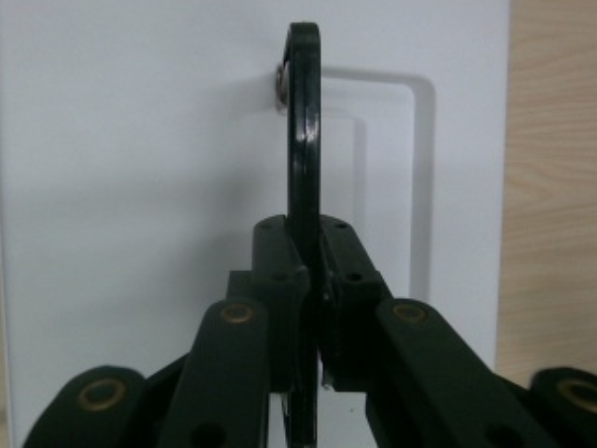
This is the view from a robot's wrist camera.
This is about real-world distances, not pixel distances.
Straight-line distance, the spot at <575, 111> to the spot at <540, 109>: 0.039 m.
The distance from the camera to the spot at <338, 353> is 0.082 m.
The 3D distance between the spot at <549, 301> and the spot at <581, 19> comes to 0.245 m.
